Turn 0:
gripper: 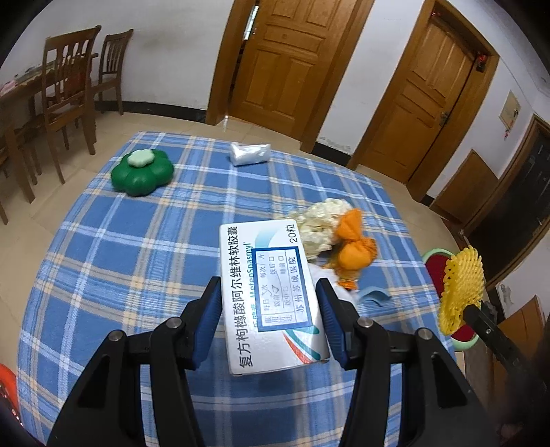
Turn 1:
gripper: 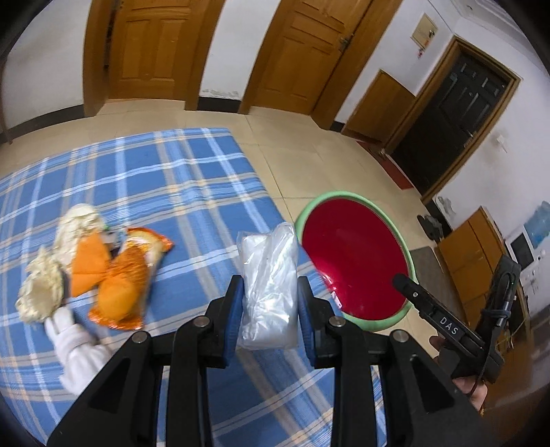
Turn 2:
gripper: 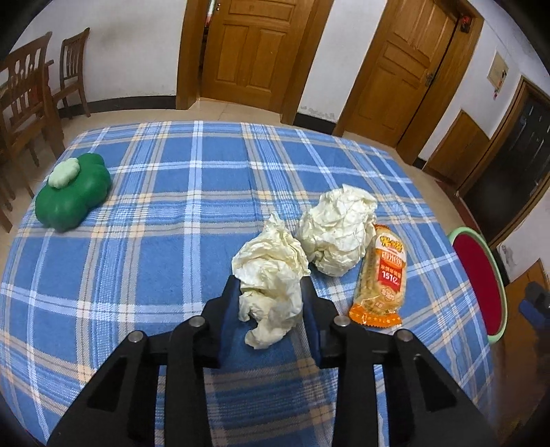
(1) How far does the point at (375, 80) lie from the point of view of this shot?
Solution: Approximately 136.9 cm.
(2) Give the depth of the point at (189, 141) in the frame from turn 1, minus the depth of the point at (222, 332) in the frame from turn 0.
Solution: 13.7 cm.
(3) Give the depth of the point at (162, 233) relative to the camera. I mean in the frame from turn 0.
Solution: Approximately 21.4 cm.
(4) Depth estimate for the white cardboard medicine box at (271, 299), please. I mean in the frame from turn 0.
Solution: Approximately 10.3 cm.
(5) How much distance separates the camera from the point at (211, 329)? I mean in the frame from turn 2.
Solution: Approximately 7.5 cm.
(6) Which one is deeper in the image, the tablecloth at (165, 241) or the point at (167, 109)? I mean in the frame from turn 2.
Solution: The point at (167, 109).
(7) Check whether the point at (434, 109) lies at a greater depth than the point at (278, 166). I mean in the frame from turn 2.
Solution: Yes.
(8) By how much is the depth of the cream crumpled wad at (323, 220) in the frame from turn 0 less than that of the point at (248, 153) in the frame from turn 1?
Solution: 105.3 cm.
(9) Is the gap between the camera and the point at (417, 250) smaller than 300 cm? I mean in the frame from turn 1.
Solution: Yes.
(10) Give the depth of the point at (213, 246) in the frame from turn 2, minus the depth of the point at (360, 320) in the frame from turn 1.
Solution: -8.6 cm.
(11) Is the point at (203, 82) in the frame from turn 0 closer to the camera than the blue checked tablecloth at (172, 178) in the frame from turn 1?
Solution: No.
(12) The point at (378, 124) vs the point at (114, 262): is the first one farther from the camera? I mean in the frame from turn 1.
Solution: Yes.
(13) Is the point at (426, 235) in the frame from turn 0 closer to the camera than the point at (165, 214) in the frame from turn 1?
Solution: No.
